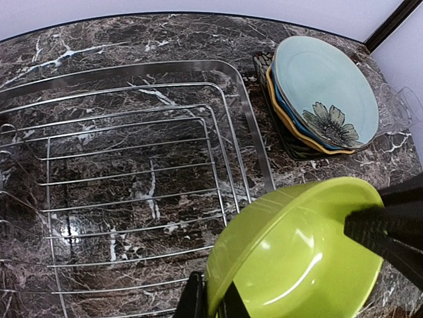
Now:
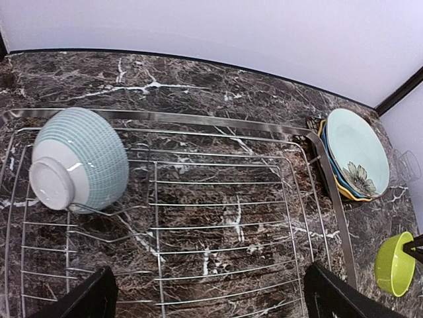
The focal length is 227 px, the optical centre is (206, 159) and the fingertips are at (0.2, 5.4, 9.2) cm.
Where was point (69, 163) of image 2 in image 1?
out of view
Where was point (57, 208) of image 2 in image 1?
out of view
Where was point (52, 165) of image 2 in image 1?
out of view
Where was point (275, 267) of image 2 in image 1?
[206, 250]
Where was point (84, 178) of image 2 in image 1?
out of view
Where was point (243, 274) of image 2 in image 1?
[161, 260]
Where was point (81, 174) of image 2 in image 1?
out of view
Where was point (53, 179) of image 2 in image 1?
out of view
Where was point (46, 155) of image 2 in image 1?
out of view
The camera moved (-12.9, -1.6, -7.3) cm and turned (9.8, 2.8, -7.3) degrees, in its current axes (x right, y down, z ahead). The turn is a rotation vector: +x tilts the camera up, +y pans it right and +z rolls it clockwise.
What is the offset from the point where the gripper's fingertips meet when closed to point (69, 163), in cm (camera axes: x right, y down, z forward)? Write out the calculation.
In image 1: out of view, so can't triangulate
Estimated depth ≈ 16.8 cm
Right of the camera ≈ -11.5 cm
Down from the camera ≈ 0.3 cm
Offset = (right, down, depth) - fingertips = (-11.5, 0.3, 16.8) - (0.2, 5.4, 9.2) = (-11.7, -5.1, 7.6) cm
Would the fingertips close on that exact spot? no
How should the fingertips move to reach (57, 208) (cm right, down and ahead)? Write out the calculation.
In image 1: out of view, so can't triangulate
Estimated depth ≈ 16.7 cm
Right of the camera ≈ -13.1 cm
Down from the camera ≈ 4.2 cm
Offset = (right, down, depth) - fingertips = (-13.1, 4.2, 16.7) - (0.2, 5.4, 9.2) = (-13.3, -1.2, 7.5) cm
Would the fingertips close on that exact spot? no
